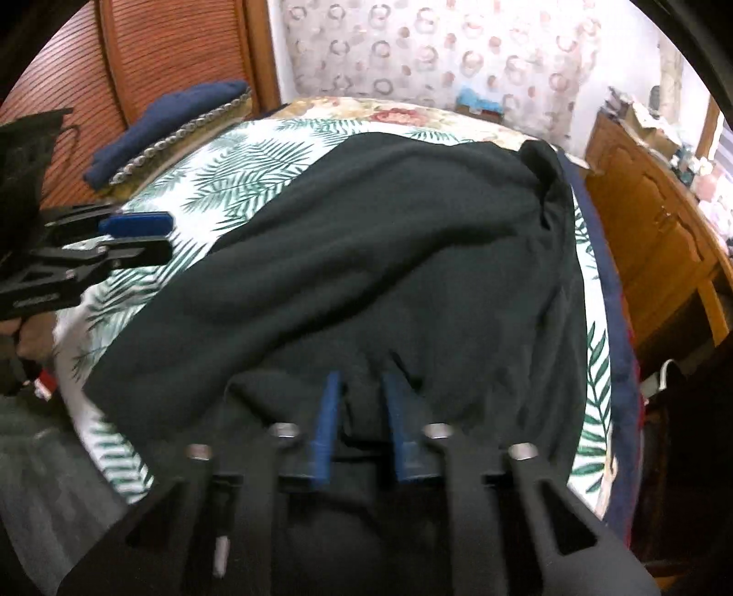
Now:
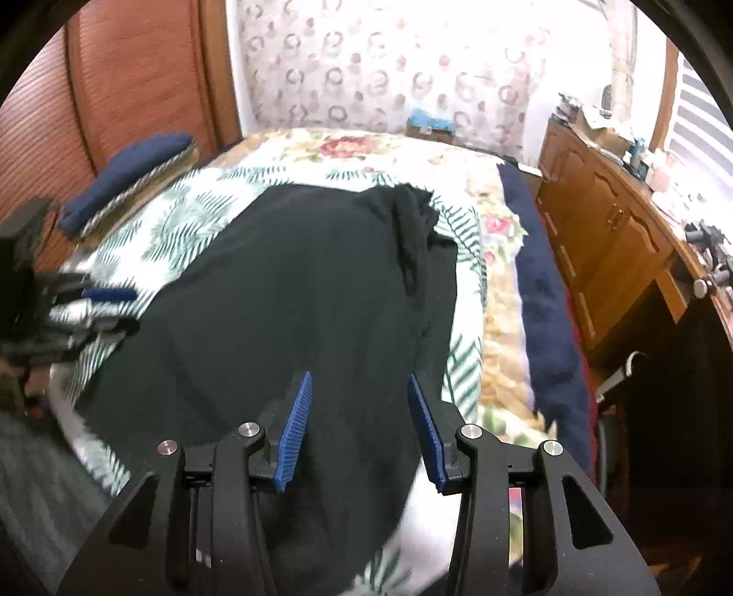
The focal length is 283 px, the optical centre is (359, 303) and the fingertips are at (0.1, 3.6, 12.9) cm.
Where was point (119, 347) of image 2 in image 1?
[149, 306]
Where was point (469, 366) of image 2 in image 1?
[604, 359]
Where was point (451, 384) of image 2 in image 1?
[592, 377]
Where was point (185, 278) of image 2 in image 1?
[252, 227]
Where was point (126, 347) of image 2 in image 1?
[159, 306]
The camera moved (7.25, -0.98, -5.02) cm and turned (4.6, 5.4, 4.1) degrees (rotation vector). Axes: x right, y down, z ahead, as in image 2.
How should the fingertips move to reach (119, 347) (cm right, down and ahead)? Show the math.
Same point in image 1: (149, 306)
Lens distortion: too large to triangulate
Estimated depth: about 19.0 cm
Right of the camera: about -22.3 cm
Down from the camera: about 4.0 cm
Offset = (right, down, depth) - fingertips = (-22.3, 4.0, 19.0) - (0.1, 3.6, 12.9) = (-22.4, 0.4, 6.1) cm
Between the fingers? no
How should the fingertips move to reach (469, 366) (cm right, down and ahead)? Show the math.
Same point in image 1: (604, 359)
Lens distortion: too large to triangulate
Estimated depth: about 19.7 cm
Right of the camera: about 8.3 cm
Down from the camera: about 4.7 cm
Offset = (right, down, depth) - fingertips = (8.3, 4.7, 19.7) - (0.1, 3.6, 12.9) = (8.2, 1.1, 6.8) cm
Between the fingers? no
